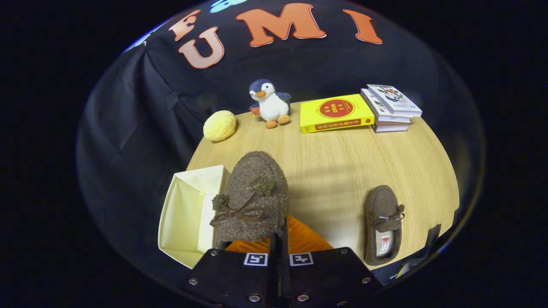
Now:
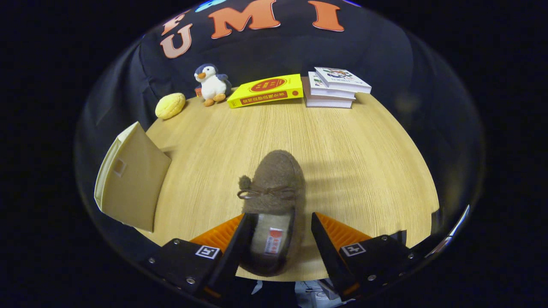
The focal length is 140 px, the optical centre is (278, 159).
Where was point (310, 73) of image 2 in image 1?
[364, 91]
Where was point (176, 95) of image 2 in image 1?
[226, 114]
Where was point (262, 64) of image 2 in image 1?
[312, 79]
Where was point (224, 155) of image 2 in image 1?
[325, 188]
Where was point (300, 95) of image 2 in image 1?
[372, 122]
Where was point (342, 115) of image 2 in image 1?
[403, 139]
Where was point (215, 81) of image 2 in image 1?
[276, 101]
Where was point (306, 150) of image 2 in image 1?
[388, 178]
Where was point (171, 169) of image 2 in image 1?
hidden
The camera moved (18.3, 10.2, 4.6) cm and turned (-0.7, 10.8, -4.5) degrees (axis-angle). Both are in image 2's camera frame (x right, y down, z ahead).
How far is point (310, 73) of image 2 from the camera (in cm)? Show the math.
In image 1: (364, 91)
Lens distortion: too large to triangulate
Depth ~ 50.3 cm
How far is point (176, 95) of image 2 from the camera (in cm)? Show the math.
In image 1: (226, 114)
Lens distortion: too large to triangulate
Depth ~ 49.6 cm
